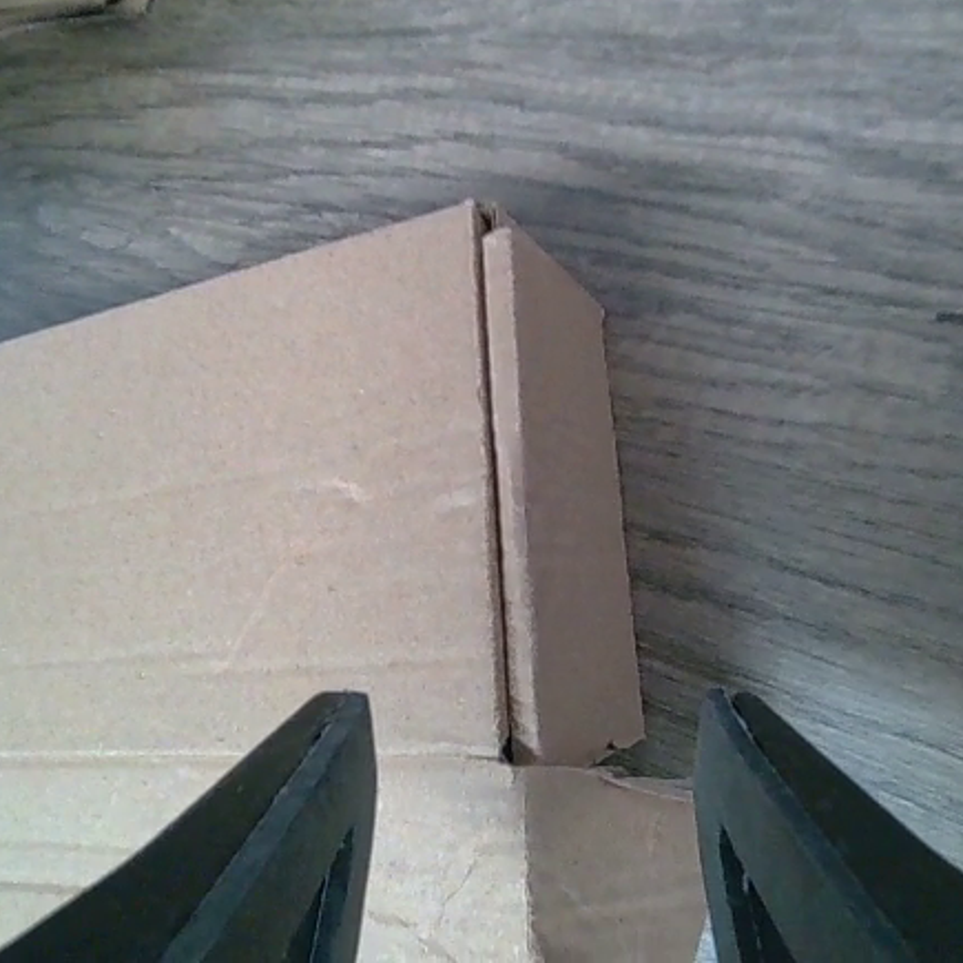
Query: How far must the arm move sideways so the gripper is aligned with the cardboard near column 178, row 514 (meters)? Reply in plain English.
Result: The lateral move that lines the hand up with the cardboard near column 178, row 514 is 0.067 meters to the left.
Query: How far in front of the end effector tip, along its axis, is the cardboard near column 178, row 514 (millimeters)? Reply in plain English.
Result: The remaining forward travel before the fingers are even with the cardboard near column 178, row 514 is 67 millimeters.
